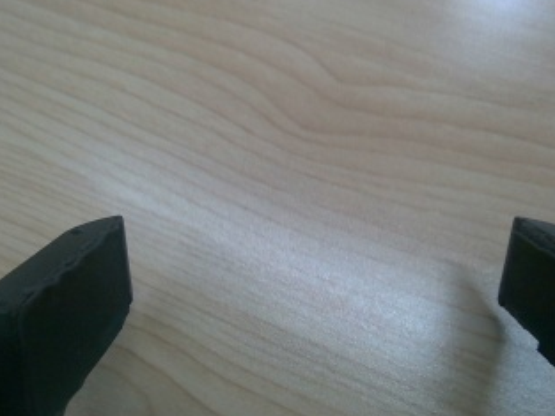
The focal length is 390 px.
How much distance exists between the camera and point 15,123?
13.3 centimetres

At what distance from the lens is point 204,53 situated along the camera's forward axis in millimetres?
146

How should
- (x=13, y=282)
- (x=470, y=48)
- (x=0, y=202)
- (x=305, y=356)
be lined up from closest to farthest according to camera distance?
(x=13, y=282) < (x=305, y=356) < (x=0, y=202) < (x=470, y=48)

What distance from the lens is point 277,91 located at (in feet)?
0.448

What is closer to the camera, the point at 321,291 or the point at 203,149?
the point at 321,291

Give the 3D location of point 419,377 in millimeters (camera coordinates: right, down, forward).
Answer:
(34, 41, 93)

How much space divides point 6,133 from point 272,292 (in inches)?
4.20

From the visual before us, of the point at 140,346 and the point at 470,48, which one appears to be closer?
the point at 140,346

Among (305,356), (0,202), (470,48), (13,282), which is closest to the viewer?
(13,282)

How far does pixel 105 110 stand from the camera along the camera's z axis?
0.134 metres

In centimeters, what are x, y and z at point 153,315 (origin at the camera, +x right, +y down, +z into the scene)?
(-3.3, 2.9, 10.2)

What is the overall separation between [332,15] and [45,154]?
0.391ft

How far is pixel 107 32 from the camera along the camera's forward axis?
154 millimetres

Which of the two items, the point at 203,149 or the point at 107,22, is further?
the point at 107,22

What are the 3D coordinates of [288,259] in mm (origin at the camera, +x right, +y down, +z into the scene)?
(3, 14, 108)

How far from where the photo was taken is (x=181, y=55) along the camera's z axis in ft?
0.479

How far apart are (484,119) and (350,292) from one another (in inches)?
3.04

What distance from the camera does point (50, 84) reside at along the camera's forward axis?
14.1 centimetres

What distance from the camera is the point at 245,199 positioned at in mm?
117

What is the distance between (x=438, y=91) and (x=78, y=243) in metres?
0.123

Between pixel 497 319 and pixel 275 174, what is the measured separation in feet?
0.239

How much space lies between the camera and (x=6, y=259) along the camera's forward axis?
0.360 ft
